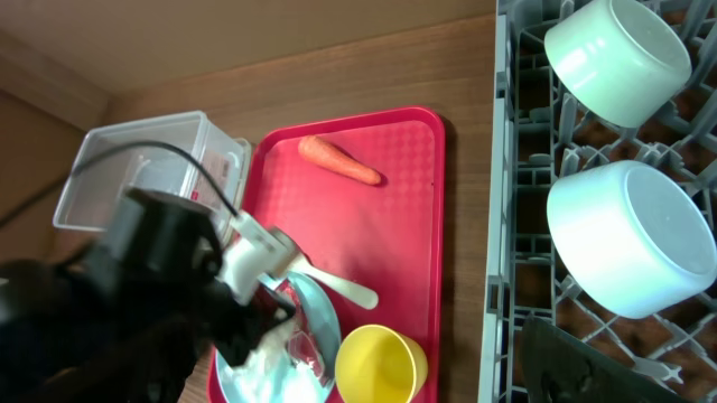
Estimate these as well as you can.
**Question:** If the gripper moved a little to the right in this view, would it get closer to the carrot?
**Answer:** no

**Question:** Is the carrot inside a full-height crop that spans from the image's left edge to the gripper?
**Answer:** yes

